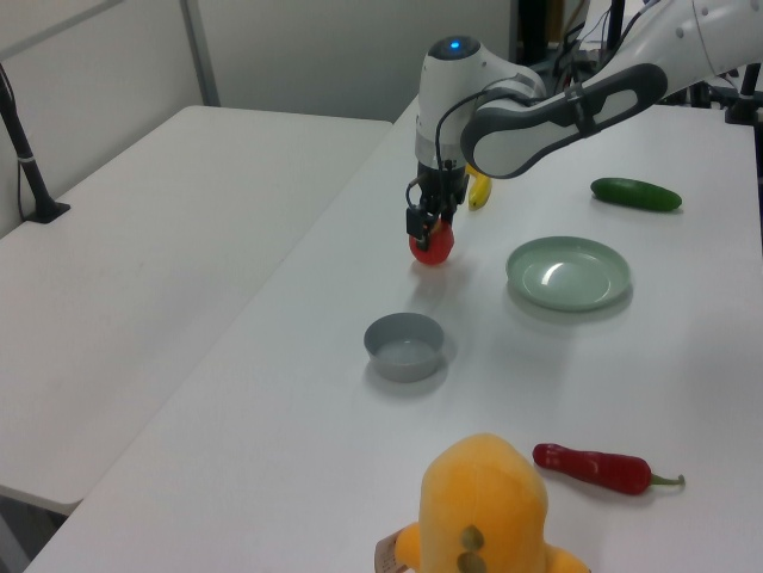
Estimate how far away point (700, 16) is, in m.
0.836
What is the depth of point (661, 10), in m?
0.869
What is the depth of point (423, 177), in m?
1.119
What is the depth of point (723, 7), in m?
0.824
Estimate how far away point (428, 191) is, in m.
1.129
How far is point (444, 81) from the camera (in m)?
0.980
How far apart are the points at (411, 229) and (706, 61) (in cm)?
49.2
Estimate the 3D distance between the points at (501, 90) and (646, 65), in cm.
19.0
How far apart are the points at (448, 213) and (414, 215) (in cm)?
11.8
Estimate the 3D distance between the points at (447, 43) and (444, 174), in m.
0.195
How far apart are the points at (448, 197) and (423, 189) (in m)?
0.061
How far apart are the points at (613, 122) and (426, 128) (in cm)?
27.0
